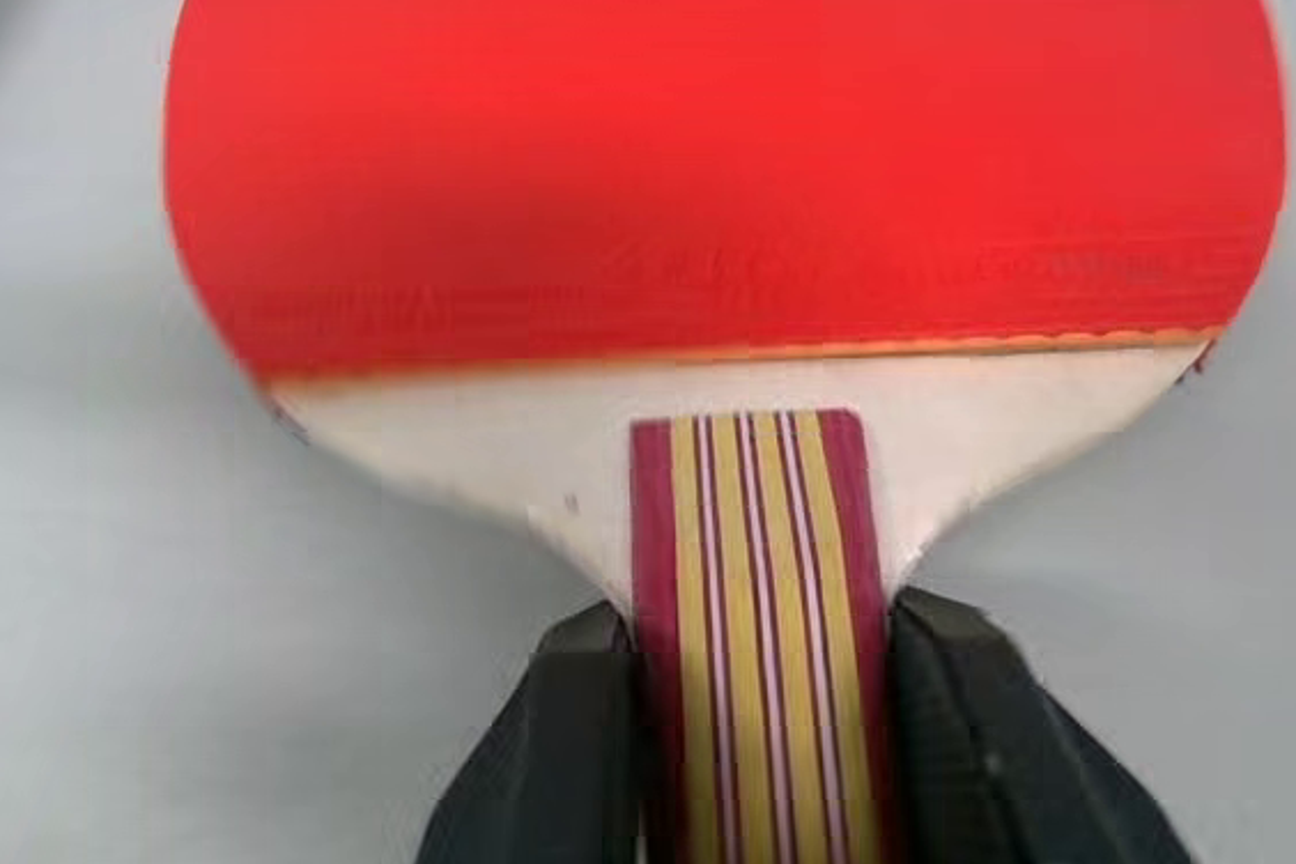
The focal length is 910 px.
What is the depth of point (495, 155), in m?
0.11
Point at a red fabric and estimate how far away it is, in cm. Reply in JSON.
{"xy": [423, 180], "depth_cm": 10.8}
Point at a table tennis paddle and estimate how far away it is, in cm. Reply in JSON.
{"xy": [713, 288], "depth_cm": 10.6}
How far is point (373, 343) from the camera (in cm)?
10.4
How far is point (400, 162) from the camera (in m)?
0.11
